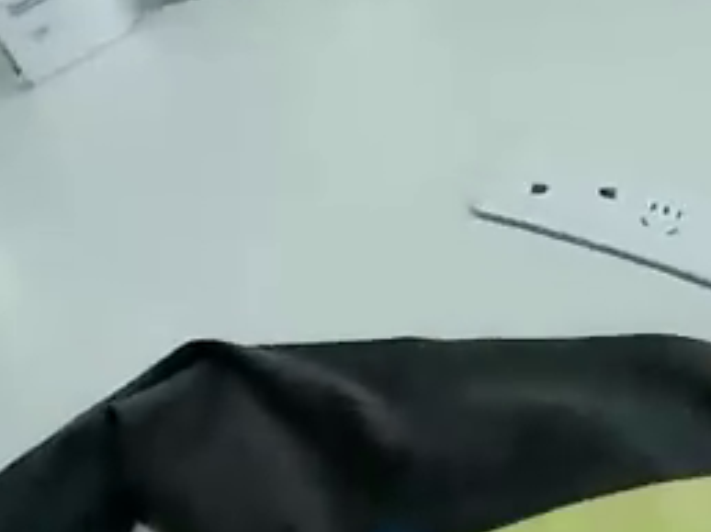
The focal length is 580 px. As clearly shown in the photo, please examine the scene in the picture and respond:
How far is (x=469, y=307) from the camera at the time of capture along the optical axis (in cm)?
22.9

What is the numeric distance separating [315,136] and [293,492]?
0.272 metres

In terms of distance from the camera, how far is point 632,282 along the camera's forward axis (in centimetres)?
21.9

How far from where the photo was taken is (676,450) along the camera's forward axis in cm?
15.4

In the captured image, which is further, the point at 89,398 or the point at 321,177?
the point at 321,177

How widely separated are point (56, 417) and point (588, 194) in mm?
277

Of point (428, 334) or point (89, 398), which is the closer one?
point (428, 334)

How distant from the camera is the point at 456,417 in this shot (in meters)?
0.184

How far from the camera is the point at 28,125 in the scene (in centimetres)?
76.2

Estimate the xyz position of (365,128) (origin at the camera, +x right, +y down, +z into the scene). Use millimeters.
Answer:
(7, -92, 378)

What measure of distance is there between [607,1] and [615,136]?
0.303 metres

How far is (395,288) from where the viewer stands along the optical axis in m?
0.248

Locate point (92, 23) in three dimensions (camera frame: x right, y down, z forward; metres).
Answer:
(-0.488, -0.504, 0.988)

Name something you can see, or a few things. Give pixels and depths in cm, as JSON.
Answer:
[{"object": "grey sleeve", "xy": [227, 483], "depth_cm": 17.2}]

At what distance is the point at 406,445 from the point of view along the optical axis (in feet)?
0.585

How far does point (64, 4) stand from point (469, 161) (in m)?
0.986

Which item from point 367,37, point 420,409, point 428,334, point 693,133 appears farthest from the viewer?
point 367,37

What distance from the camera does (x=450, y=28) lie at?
0.510m
